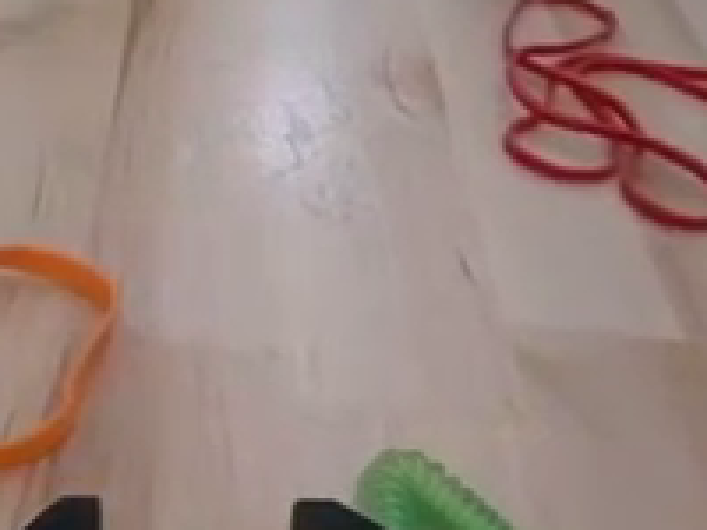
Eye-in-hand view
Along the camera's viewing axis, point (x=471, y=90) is 35.2 cm out.
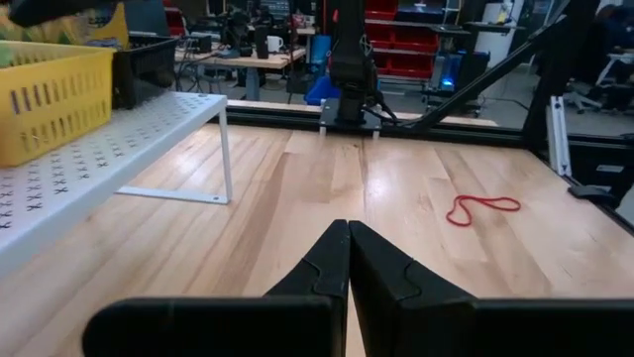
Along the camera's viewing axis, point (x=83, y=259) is 31.6 cm out.
